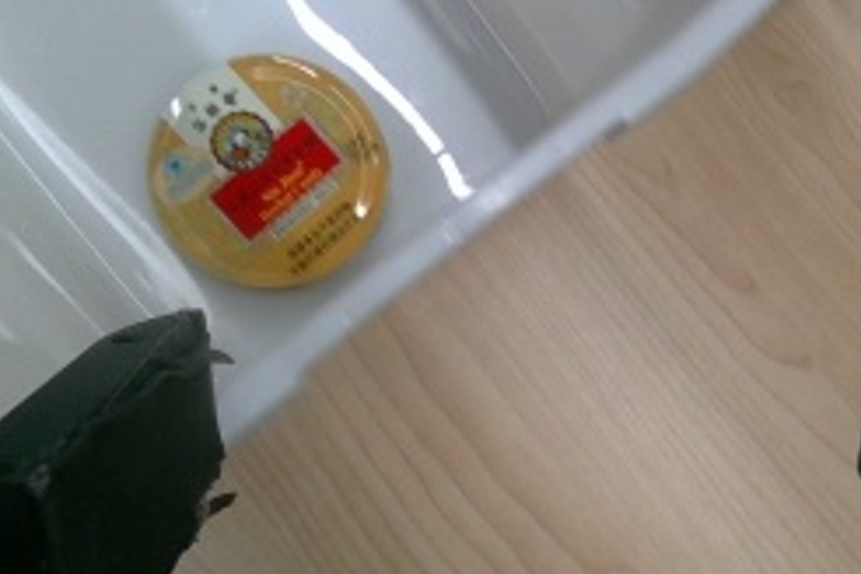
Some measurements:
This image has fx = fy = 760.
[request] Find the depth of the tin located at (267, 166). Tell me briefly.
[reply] The estimated depth of the tin located at (267, 166) from the camera is 21.9 cm.
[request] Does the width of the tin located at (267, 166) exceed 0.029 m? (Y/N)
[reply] Y
